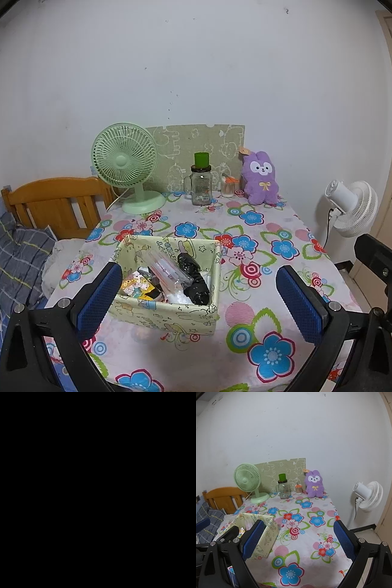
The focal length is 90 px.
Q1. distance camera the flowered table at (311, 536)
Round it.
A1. I'd estimate 36 centimetres.

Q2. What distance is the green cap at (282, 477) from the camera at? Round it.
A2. 67 centimetres, roughly.

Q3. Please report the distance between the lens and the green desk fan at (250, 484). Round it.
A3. It's about 60 centimetres away.

